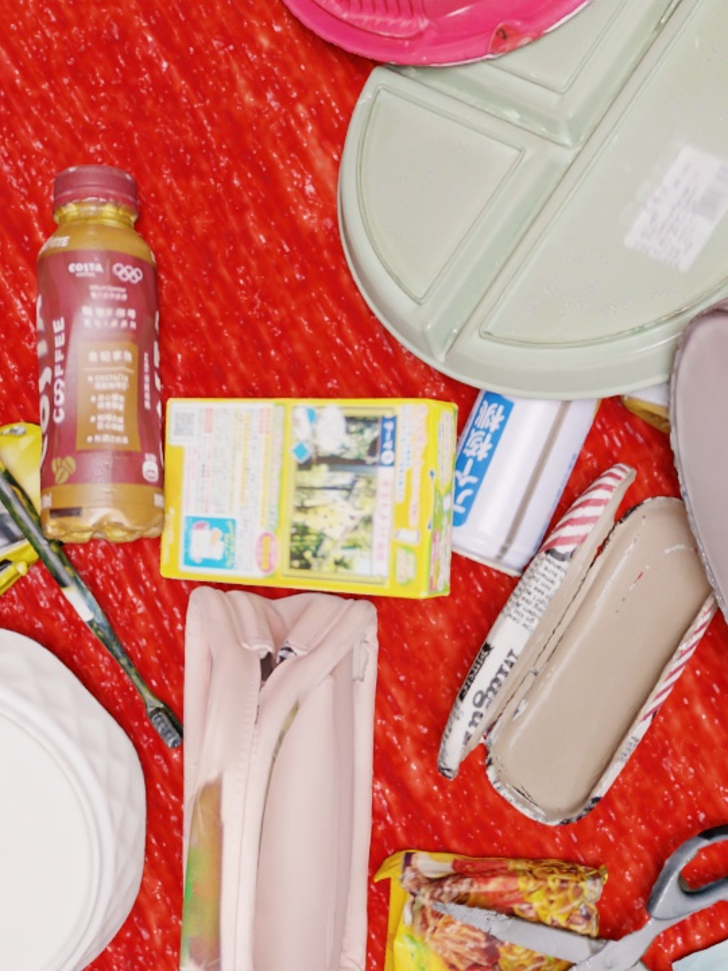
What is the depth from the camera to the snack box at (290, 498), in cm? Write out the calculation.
Edge pixels: (165, 498), (452, 498)
Physical size across the line of sight ≈ 13.2 cm
Size in pixels = 452 - 165 = 287 px
Focal length ≈ 1240 px
Depth = focal length · physical size / size in pixels = 1240 · 13.2 / 287 = 57.0 cm
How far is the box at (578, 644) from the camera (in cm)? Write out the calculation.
Edge pixels: (679, 498), (498, 792)
Physical size across the line of sight ≈ 15.4 cm
Size in pixels = √((679 - 498)² + (792 - 498)²) = 345 px
Depth = focal length · physical size / size in pixels = 1240 · 15.4 / 345 = 55.4 cm
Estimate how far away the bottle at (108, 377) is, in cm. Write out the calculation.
Edge pixels: (96, 165), (103, 539)
Physical size across the line of sight ≈ 17.7 cm
Size in pixels = √((103 - 96)² + (539 - 165)²) = 374 px
Depth = focal length · physical size / size in pixels = 1240 · 17.7 / 374 = 58.7 cm
